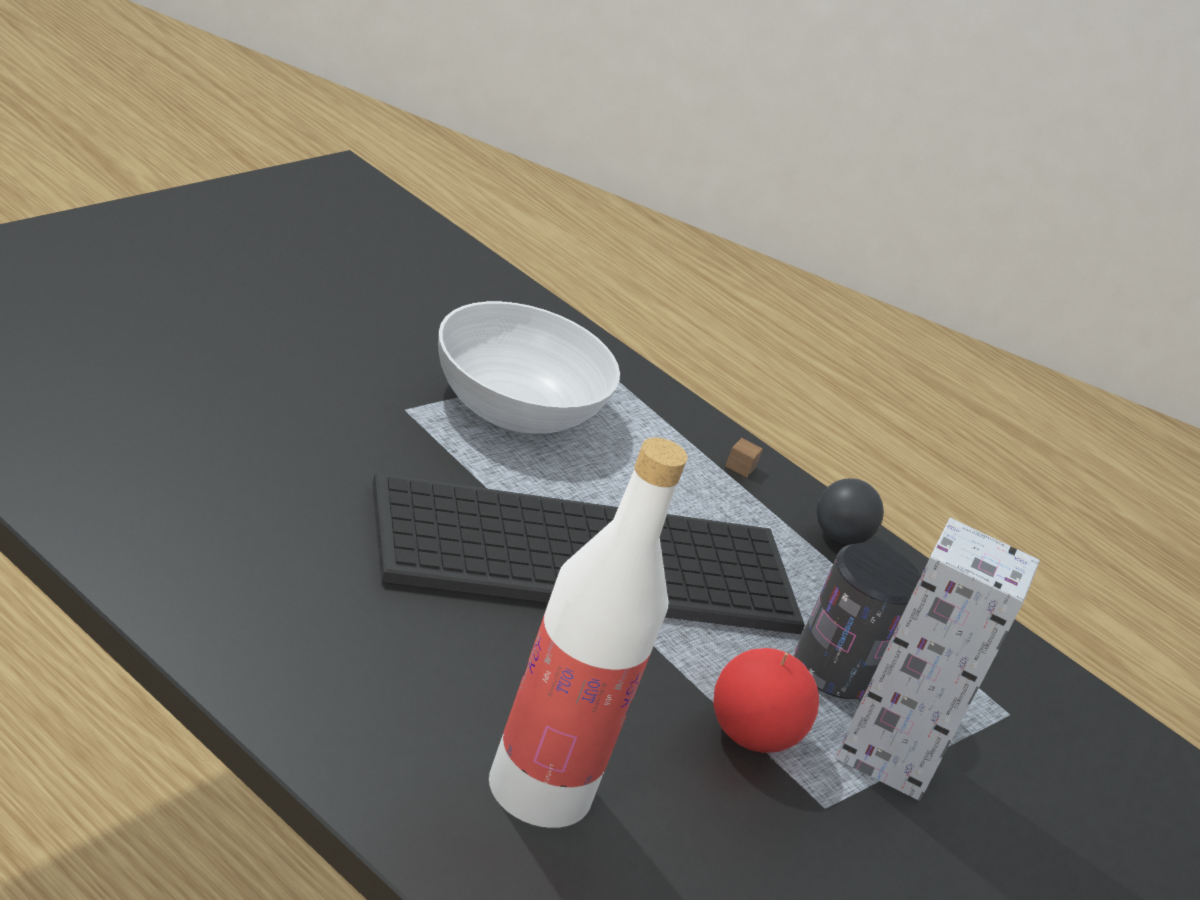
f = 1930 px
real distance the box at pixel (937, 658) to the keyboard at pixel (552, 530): 0.35 m
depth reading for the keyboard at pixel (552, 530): 1.61 m
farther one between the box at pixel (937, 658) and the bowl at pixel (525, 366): The bowl
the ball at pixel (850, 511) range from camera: 1.71 m
